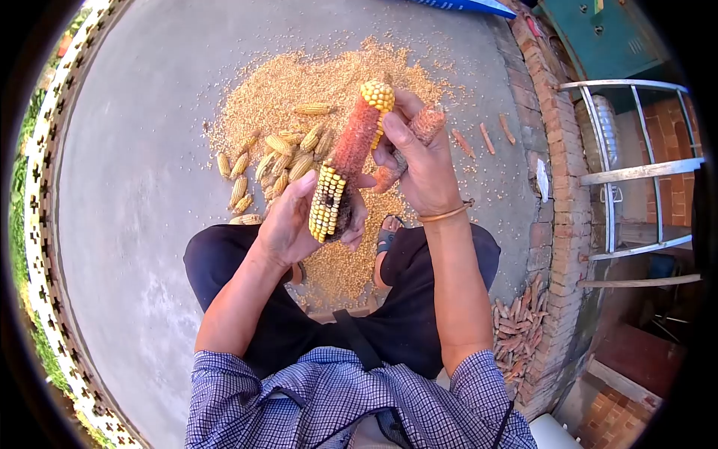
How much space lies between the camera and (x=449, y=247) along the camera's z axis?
0.25 m

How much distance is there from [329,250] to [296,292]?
0.650 feet

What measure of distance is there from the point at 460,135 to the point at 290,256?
2.549ft

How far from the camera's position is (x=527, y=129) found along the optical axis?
806 mm

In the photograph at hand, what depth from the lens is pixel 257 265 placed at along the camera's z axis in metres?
0.26

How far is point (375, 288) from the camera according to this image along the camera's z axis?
2.605 ft

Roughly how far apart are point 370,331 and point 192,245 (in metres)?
0.34

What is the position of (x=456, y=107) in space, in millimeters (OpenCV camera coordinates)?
(383, -456, 778)

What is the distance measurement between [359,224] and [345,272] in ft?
1.90

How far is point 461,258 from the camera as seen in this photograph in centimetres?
25.0

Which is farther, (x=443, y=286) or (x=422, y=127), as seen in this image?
(x=443, y=286)

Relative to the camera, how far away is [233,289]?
0.26 meters

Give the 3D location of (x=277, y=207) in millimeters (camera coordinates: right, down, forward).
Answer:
(-81, -14, 219)

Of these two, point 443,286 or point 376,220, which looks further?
point 376,220

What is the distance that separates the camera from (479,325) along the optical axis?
256 mm

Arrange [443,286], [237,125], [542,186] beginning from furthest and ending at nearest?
[542,186], [237,125], [443,286]

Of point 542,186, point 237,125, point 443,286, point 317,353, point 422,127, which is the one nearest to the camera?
point 422,127

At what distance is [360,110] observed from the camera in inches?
7.14

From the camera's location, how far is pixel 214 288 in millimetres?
279

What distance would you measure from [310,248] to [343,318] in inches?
9.94

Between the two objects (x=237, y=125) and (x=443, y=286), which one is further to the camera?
(x=237, y=125)

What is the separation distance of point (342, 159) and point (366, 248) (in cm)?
59.7

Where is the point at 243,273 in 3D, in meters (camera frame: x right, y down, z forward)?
(-0.147, 0.065, 0.260)
